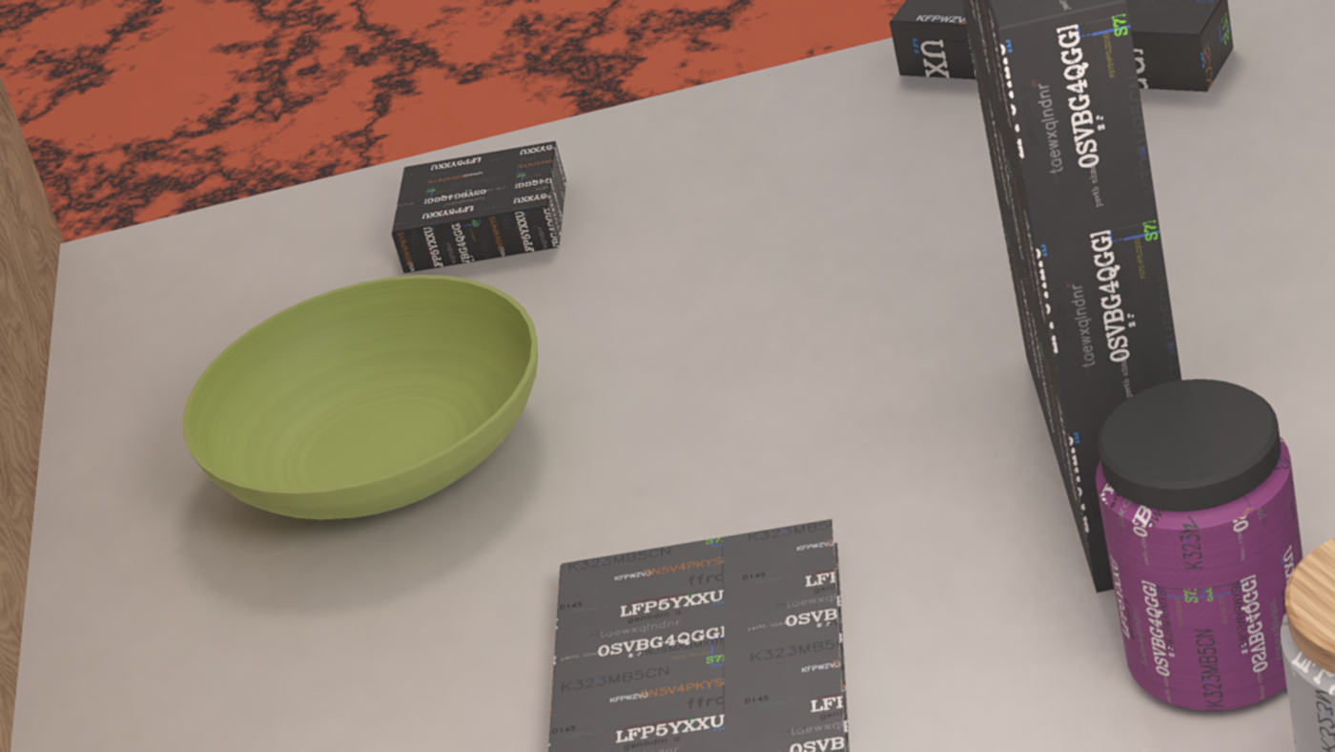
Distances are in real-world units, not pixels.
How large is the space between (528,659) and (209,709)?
0.498ft

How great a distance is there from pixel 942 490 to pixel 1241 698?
218 mm

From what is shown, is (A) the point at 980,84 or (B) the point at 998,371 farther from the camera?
(B) the point at 998,371

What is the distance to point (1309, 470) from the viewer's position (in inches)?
54.78

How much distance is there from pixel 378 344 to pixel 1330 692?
634mm

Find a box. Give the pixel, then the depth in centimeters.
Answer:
(480, 207), 168.5 centimeters

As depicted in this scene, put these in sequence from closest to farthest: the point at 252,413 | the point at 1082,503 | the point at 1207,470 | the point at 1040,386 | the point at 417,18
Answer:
the point at 1207,470
the point at 1082,503
the point at 1040,386
the point at 252,413
the point at 417,18

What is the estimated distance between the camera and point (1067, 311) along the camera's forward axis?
49.95 inches

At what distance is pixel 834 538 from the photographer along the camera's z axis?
4.674 ft

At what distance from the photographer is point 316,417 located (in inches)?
62.61

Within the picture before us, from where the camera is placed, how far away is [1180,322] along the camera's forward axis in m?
1.506

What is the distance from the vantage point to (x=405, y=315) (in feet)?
5.276

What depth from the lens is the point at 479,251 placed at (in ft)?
5.542

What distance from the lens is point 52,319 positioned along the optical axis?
68.55 inches

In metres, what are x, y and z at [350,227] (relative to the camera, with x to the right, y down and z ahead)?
(-0.181, -0.084, 1.754)

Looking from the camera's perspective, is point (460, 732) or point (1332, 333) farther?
point (1332, 333)

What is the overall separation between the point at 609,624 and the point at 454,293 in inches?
10.79

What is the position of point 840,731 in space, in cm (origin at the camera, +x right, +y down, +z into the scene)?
(7.3, 14.9, 129.2)
